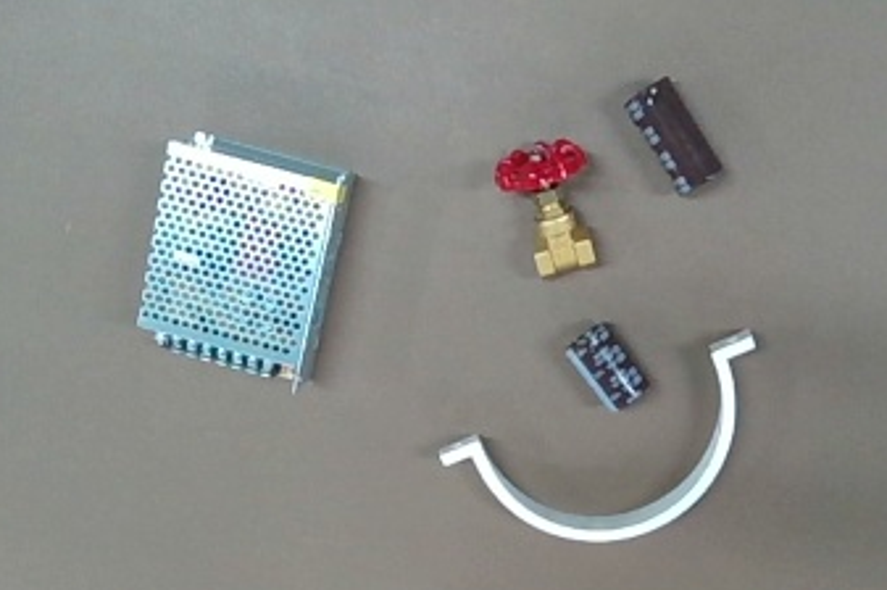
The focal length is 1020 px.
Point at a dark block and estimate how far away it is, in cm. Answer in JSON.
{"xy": [669, 135], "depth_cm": 56.9}
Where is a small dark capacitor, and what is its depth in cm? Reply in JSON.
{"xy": [606, 367], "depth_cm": 59.9}
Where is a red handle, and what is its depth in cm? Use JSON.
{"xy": [540, 164], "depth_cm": 56.2}
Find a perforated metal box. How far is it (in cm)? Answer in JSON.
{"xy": [243, 256], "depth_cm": 58.9}
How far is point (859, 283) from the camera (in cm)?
60.4
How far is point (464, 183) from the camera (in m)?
0.602
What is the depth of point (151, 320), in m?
0.602
